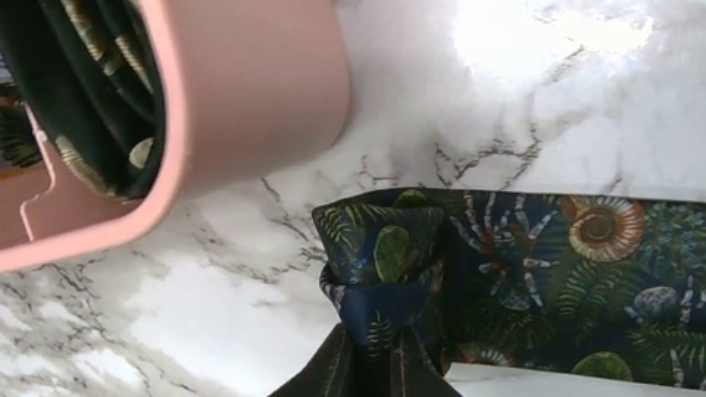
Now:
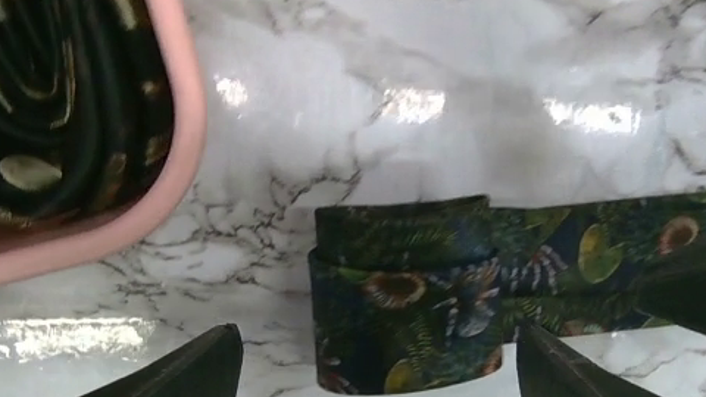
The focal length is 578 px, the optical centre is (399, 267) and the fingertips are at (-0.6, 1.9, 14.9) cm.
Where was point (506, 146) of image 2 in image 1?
out of view
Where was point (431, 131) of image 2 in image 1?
[641, 87]
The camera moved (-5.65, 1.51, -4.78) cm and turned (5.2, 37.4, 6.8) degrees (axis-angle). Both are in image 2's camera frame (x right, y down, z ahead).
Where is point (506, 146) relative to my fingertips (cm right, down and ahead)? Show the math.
Match in image 1: out of view, so can't triangulate
Estimated depth ≈ 21.1 cm
Right of the camera = (x - centre x) * depth / focal length = (506 - 399) * 21.1 / 578 = 3.9 cm
Down from the camera = (y - centre y) * depth / focal length = (146 - 267) * 21.1 / 578 = -4.4 cm
From the fingertips = (right, down, depth) - fingertips = (3.9, -4.4, 21.1) - (-0.6, 1.9, 14.9) = (4.5, -6.3, 6.2) cm
Between the fingers? no
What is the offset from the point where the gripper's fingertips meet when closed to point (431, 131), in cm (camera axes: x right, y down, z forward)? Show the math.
Match in image 1: (641, 87)
Lens distortion: small
Without the rotation = (641, 87) rotated by (-5.2, -37.4, -6.8) degrees = (228, 147)
Parallax in x = 228 - 431 = -203 px
Pixels from centre = 228 - 399 = -171 px
Depth = (focal length * move right - pixels from centre * move ahead) / parallax = (578 * (-5.65) - (-171) * (-4.78)) / (-203) = (-3265.7 - 817.38) / (-203) = -4083.08 / (-203) = 20.1 cm
Right of the camera = (x - centre x) * depth / focal length = (431 - 399) * 20.1 / 578 = 1.1 cm
Down from the camera = (y - centre y) * depth / focal length = (131 - 267) * 20.1 / 578 = -4.7 cm
From the fingertips = (right, down, depth) - fingertips = (1.1, -4.7, 20.1) - (-0.6, 1.9, 14.9) = (1.7, -6.6, 5.2) cm
Between the fingers? no
